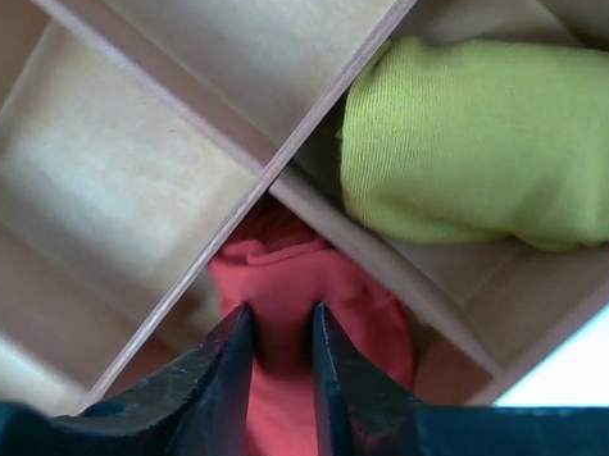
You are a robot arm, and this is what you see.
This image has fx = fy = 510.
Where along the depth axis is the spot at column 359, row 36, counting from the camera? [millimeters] 153
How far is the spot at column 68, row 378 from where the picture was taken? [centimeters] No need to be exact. 14
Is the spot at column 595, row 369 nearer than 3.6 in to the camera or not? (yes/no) no
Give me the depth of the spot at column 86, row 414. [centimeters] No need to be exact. 7
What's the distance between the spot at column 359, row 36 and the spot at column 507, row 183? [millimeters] 63
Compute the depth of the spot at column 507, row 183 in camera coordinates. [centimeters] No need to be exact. 13
